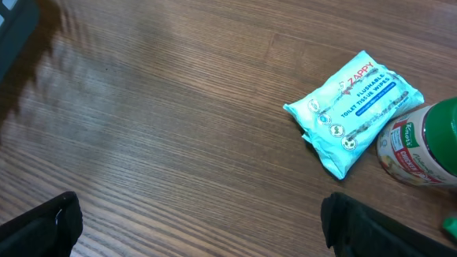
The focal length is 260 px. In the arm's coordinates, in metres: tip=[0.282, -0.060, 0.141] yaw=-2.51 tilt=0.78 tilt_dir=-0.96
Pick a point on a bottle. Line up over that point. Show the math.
Bottle: at (417, 139)
Spot straight below the gripper: (200, 204)
Gap right in the image ≈ 0.175 m
Gap up in the image ≈ 0.051 m
Image right, in the arm's axes = (cos(yaw), sin(yaw)) = (cos(-2.51), sin(-2.51)) = (-0.807, -0.590)
Image up, in the arm's axes = (-sin(yaw), cos(yaw)) = (0.590, -0.807)
Move = gap right * image right + gap up * image up = 0.175 * (-0.807, -0.590) + 0.051 * (0.590, -0.807) = (-0.111, -0.144) m
New position = tip + move = (0.282, -0.060) + (-0.111, -0.144) = (0.171, -0.204) m
Distance to move = sqrt((-0.111)^2 + (-0.144)^2) = 0.182 m
Lined up to begin with (within 0.02 m)? 0.182 >= 0.02, so no
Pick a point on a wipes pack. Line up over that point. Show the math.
Wipes pack: at (342, 114)
Spot straight below the gripper: (200, 204)
Gap right in the image ≈ 0.133 m
Gap up in the image ≈ 0.081 m
Image right, in the arm's axes = (cos(yaw), sin(yaw)) = (cos(-2.51), sin(-2.51)) = (-0.807, -0.590)
Image up, in the arm's axes = (-sin(yaw), cos(yaw)) = (0.590, -0.807)
Move = gap right * image right + gap up * image up = 0.133 * (-0.807, -0.590) + 0.081 * (0.590, -0.807) = (-0.060, -0.144) m
New position = tip + move = (0.282, -0.060) + (-0.060, -0.144) = (0.222, -0.204) m
Distance to move = sqrt((-0.060)^2 + (-0.144)^2) = 0.156 m
Lined up to begin with (within 0.02 m)? 0.156 >= 0.02, so no
